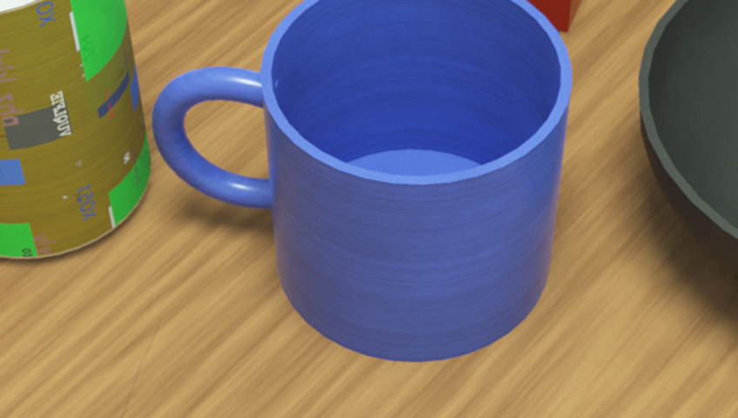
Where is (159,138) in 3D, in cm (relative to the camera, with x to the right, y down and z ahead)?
(-6.3, -2.1, 48.0)

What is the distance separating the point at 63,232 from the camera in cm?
49.6

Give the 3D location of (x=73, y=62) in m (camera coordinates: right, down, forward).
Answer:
(-0.084, -0.042, 0.452)

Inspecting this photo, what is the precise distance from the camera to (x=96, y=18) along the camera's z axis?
0.45m

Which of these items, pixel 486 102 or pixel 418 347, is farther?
pixel 486 102

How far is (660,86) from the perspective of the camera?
50.3cm

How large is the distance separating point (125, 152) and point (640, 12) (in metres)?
0.20

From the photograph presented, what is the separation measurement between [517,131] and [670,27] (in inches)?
2.31

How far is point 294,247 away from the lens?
18.38 inches

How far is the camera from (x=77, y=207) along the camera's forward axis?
0.49 m

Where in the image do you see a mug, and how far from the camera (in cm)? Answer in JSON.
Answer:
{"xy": [406, 118], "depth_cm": 52.1}

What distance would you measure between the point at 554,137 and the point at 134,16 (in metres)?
0.21

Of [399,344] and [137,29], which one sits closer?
[399,344]

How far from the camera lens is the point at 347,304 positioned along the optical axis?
0.47m

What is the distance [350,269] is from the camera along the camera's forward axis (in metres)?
0.45

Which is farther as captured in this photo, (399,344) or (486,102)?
(486,102)

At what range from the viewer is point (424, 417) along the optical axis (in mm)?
465

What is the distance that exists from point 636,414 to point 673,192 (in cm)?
6.6
